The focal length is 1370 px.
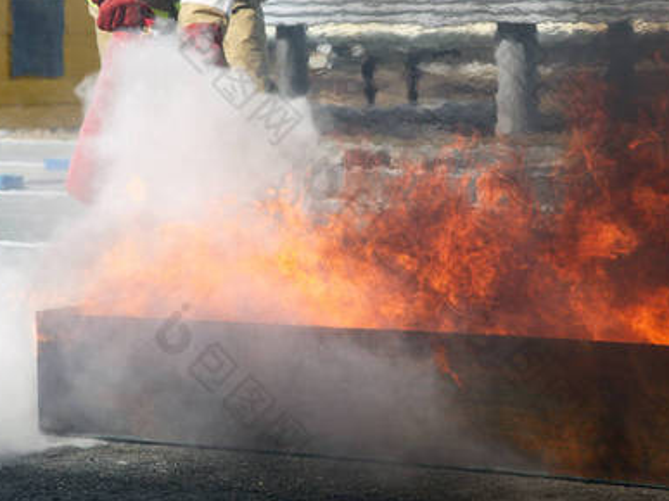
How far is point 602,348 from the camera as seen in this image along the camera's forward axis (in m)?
3.12

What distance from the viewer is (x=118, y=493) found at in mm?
3242

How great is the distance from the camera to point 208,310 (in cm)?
374

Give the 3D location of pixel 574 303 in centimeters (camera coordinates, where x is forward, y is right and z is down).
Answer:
(349, 61, 14)

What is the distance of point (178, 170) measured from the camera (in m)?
4.59

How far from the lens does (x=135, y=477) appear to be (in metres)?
3.38

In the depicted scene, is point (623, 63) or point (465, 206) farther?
point (623, 63)

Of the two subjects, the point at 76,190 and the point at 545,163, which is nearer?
the point at 76,190

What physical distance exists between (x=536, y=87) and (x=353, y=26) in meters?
3.51

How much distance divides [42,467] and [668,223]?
173 cm

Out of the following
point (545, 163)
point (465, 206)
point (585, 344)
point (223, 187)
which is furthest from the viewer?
point (545, 163)

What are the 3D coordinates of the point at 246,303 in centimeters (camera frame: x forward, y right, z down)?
(377, -24, 14)

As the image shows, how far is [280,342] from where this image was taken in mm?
3448

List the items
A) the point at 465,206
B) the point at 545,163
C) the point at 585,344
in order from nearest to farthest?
the point at 585,344 → the point at 465,206 → the point at 545,163

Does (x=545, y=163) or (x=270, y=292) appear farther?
(x=545, y=163)

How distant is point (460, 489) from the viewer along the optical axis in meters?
3.23

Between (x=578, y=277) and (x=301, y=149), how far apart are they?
6.91 feet

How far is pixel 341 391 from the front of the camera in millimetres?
3395

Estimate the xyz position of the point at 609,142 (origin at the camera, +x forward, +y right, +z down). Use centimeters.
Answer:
(390, 79, -31)

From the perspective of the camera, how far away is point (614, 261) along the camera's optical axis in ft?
11.6

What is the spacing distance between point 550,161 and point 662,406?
10.1 m

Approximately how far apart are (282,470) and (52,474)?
57cm

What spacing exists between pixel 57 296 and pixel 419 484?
5.50 feet
